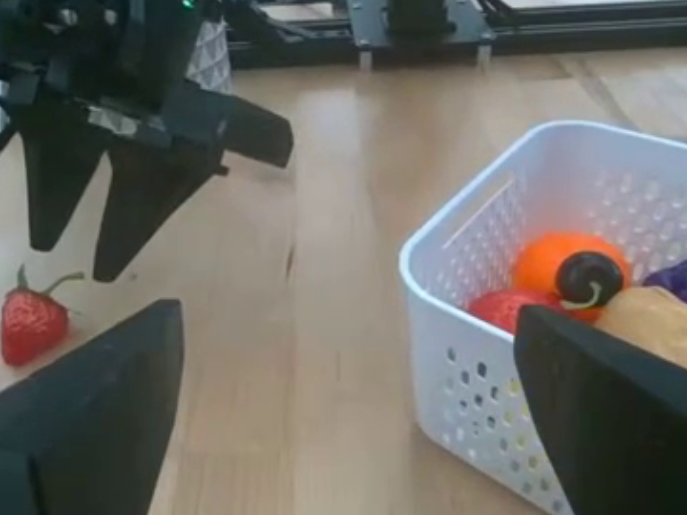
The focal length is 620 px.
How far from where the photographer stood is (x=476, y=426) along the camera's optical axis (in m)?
0.232

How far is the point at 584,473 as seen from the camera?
0.091 metres

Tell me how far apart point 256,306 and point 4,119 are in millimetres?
330

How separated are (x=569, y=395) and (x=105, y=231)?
23.6 cm

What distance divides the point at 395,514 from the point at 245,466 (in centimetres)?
6.3

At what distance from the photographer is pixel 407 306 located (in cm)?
21.6

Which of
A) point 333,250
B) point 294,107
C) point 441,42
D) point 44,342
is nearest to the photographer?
point 44,342

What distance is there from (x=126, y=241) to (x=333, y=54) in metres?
0.361

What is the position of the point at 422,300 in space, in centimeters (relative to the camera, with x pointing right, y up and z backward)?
(2.5, -1.4, -20.5)

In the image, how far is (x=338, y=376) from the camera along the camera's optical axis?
0.951 ft

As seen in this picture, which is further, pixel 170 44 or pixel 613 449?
pixel 170 44

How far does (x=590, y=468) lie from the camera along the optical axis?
0.090 meters

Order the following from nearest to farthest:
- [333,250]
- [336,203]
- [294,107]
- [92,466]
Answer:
[92,466], [333,250], [336,203], [294,107]

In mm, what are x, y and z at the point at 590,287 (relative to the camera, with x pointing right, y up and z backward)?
(99, -12, -257)

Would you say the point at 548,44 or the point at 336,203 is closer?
the point at 336,203

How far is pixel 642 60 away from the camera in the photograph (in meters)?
0.572

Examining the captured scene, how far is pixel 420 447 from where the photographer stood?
0.260 m

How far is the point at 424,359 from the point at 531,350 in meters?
0.125

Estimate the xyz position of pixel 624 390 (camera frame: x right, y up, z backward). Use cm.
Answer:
(3.5, -1.7, -8.1)

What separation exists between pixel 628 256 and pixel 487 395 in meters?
0.140

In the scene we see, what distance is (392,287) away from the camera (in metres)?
0.338

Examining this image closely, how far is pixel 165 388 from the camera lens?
0.293 feet
